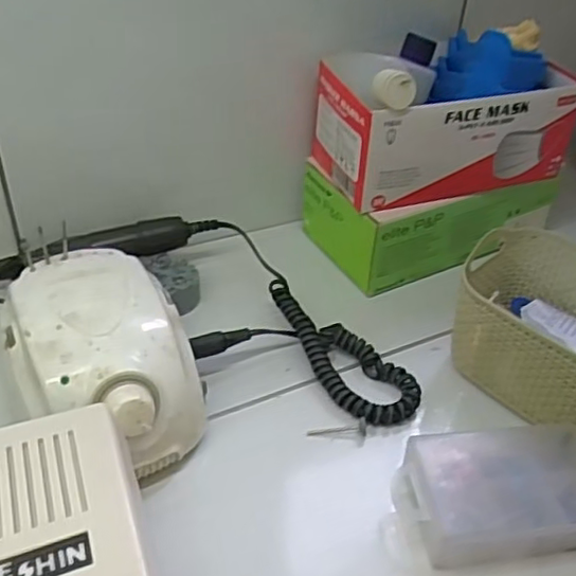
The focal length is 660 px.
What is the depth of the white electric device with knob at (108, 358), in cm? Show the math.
Opposite edges: (63, 254), (144, 478)
Actual size ≈ 15.2 cm
Size in the image = sqrt((144 - 63)^2 + (478 - 254)^2) = 238 px
Depth = focal length * actual size / size in the image = 660 * 15.2 / 238 = 42.2 cm
